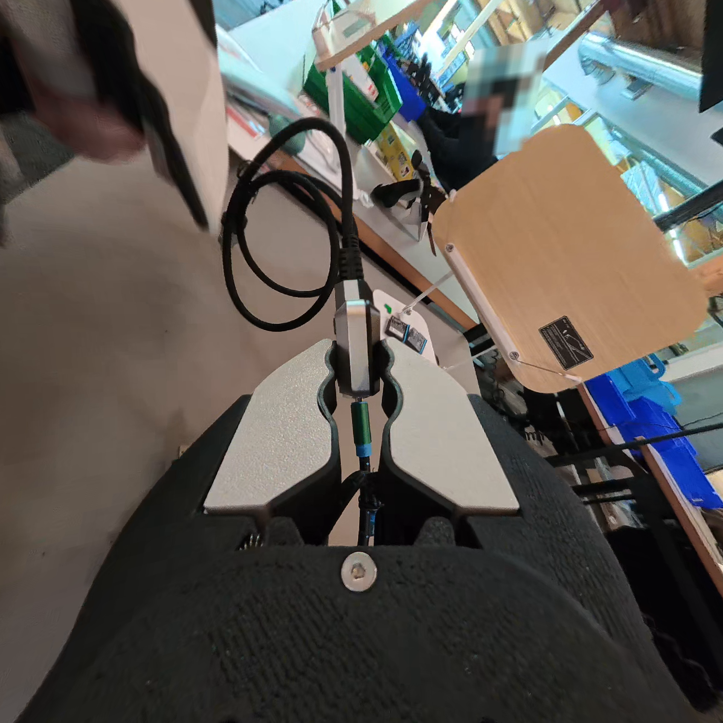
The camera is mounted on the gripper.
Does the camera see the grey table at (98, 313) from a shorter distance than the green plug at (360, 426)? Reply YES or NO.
NO
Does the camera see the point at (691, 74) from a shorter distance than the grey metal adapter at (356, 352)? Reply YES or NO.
NO
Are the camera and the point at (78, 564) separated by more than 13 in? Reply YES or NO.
NO
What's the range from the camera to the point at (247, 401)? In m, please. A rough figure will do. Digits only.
0.09
